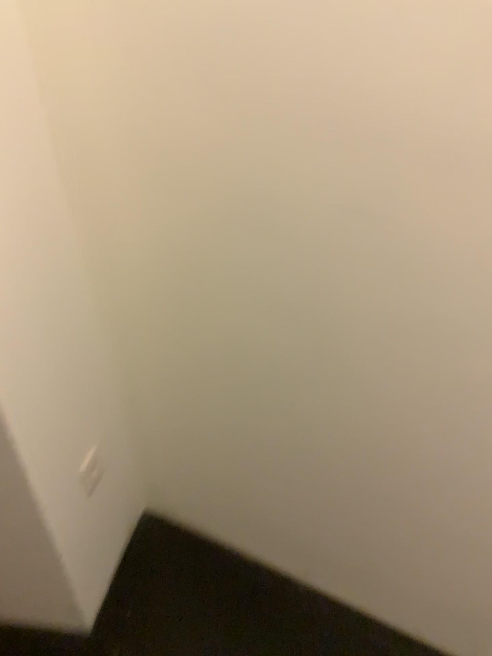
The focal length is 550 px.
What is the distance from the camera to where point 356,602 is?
1332 millimetres

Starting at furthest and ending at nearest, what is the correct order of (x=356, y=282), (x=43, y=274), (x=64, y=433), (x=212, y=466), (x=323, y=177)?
1. (x=212, y=466)
2. (x=64, y=433)
3. (x=43, y=274)
4. (x=356, y=282)
5. (x=323, y=177)

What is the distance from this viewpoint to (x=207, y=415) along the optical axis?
129cm

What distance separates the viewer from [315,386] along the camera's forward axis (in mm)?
1066

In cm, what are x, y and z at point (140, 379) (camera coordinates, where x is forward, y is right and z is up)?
(139, -26, -15)

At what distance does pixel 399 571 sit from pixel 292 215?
31.9 inches

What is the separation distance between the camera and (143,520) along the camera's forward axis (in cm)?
163

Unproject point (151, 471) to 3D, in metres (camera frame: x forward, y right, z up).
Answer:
(1.57, -0.27, -0.43)

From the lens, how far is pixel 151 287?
3.88 feet

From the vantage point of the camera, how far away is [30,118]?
1.04 meters

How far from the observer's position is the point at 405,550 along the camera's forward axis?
3.78 feet

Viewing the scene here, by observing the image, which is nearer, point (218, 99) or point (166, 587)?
point (218, 99)

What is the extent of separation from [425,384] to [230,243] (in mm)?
420

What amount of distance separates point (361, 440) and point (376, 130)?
583 millimetres

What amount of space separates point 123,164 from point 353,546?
951 mm

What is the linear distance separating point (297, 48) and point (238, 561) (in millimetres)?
1268

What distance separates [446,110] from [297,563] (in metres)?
1.12

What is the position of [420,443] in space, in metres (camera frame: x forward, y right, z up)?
(0.99, 0.32, -0.22)

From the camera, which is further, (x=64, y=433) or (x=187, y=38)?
(x=64, y=433)

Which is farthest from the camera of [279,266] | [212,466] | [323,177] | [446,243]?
[212,466]

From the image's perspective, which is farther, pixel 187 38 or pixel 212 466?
pixel 212 466

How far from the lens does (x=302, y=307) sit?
989 mm

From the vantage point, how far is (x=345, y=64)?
75 cm
